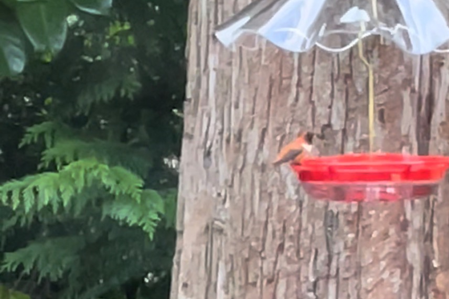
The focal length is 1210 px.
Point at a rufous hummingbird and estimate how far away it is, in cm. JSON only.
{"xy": [297, 150], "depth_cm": 148.4}
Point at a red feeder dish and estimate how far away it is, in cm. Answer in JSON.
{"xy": [372, 175], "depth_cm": 137.5}
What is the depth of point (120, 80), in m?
2.095
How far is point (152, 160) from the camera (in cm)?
207.1
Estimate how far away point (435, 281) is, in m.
1.737
